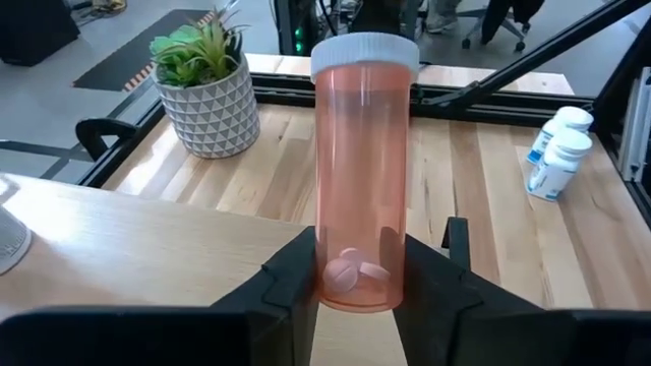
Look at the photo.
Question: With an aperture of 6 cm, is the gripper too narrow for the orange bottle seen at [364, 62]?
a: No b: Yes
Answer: a

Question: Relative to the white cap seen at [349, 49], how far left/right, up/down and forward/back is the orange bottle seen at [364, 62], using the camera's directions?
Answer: right: 0.4 cm, down: 0.3 cm and back: 0.0 cm

